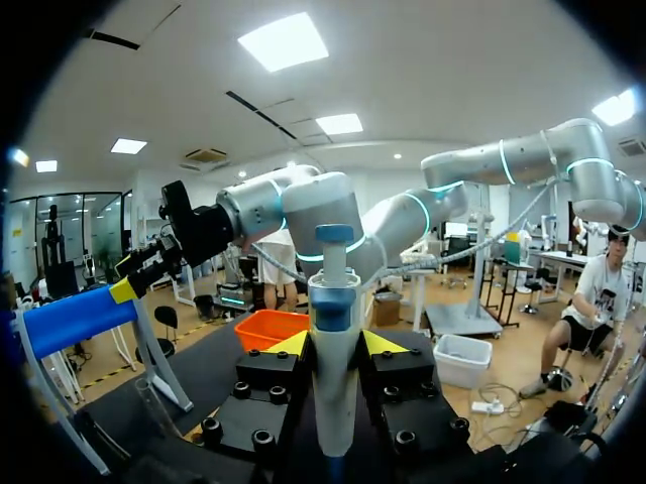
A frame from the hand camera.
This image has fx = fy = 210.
How far is pixel [353, 107] located from pixel [170, 318]?
A. 297 cm
B. 185 cm
C. 476 cm
D. 764 cm
Answer: A
Please compare pixel [187, 339] and pixel [353, 107] and say which is nearer to the camera.
A. pixel [187, 339]
B. pixel [353, 107]
Answer: A
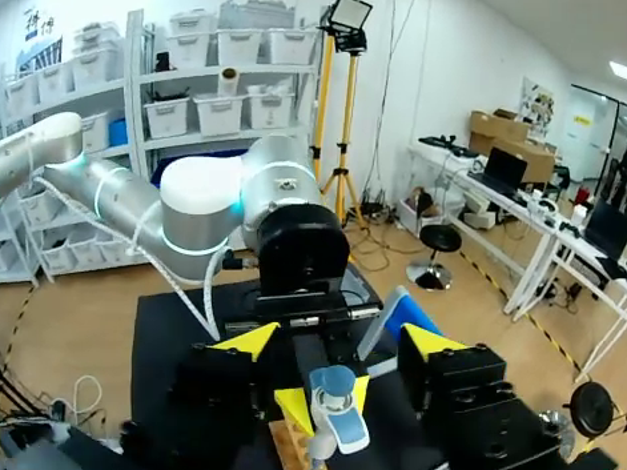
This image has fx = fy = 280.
How far is pixel [330, 224] located from pixel [373, 67]?
A. 443 cm
B. 141 cm
C. 250 cm
Answer: C
Please compare pixel [490, 337] and pixel [330, 224] and say which is nearer to the camera.
A. pixel [490, 337]
B. pixel [330, 224]
Answer: B
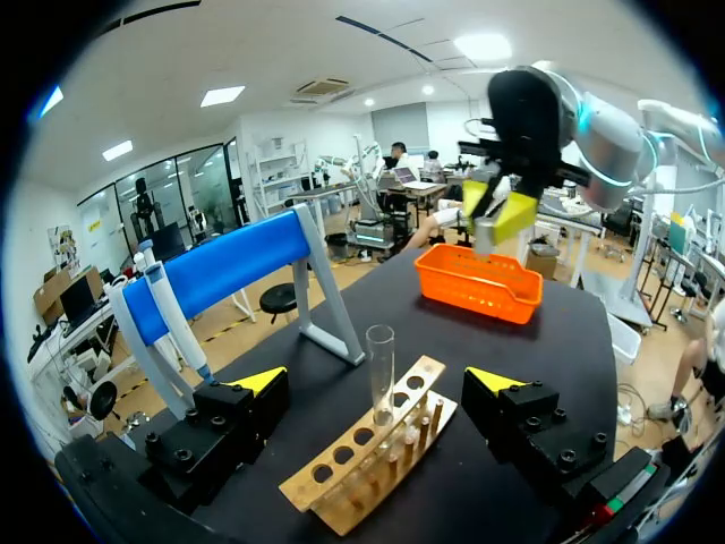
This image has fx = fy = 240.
How far is pixel [287, 127] located from pixel [327, 210]?
A. 103 cm
B. 208 cm
C. 51 cm
Answer: B
Please compare pixel [445, 406] and pixel [327, 210] and say which is nearer to the camera.
A. pixel [445, 406]
B. pixel [327, 210]
Answer: A
